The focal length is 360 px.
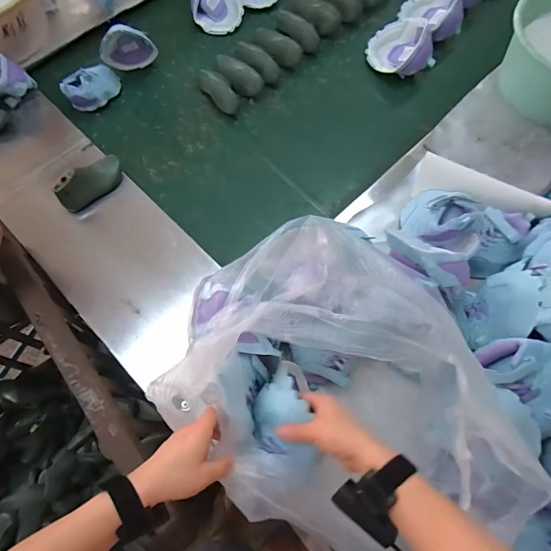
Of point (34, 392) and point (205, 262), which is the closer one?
point (205, 262)

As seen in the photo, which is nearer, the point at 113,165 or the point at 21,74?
the point at 113,165

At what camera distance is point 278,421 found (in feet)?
1.435

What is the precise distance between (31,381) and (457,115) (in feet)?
4.073

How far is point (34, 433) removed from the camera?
0.899m

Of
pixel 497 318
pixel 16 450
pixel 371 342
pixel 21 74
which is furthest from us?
pixel 16 450

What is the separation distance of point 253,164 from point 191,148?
144mm

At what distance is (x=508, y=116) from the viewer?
0.860 m

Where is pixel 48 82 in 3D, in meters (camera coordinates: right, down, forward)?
(-0.533, -0.446, 0.851)

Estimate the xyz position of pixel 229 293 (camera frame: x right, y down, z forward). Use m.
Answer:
(-0.063, 0.025, 0.479)

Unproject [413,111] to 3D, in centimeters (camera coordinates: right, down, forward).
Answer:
(29.7, -35.4, 87.2)

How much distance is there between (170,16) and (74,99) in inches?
15.33

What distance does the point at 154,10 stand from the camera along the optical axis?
1001mm

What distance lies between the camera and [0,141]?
31.07 inches

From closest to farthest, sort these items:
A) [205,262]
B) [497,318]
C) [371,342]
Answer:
1. [371,342]
2. [497,318]
3. [205,262]

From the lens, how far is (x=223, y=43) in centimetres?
97.4

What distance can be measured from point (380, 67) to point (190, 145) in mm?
489

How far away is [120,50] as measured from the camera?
881 mm

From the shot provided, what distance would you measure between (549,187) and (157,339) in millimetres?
819

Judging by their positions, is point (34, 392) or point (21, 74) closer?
point (21, 74)

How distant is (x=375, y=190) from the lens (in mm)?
774

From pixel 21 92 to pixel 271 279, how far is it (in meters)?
0.751

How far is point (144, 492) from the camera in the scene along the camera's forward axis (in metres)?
0.321
